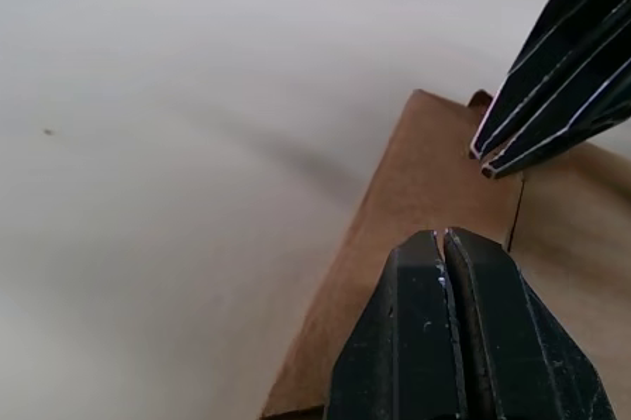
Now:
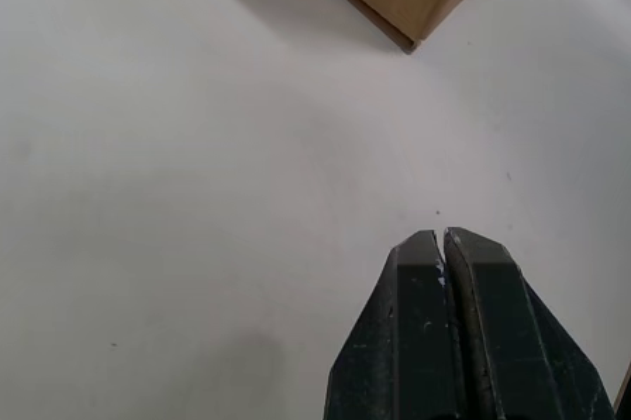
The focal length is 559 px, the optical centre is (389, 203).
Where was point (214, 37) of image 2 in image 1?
out of view
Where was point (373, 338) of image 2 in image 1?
on the gripper
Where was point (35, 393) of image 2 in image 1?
out of view
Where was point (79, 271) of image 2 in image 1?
out of view
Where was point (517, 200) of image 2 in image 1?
out of view
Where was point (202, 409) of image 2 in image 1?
out of view
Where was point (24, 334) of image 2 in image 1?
out of view
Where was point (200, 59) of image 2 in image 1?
out of view
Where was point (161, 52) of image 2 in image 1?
out of view
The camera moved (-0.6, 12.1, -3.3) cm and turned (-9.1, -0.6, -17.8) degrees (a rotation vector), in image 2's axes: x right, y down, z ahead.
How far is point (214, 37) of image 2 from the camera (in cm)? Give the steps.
Match in image 1: out of view, so can't triangulate
Depth: about 14.1 cm
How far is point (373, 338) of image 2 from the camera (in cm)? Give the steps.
Match in image 1: it moves with the camera, so can't triangulate
Depth: about 6.9 cm
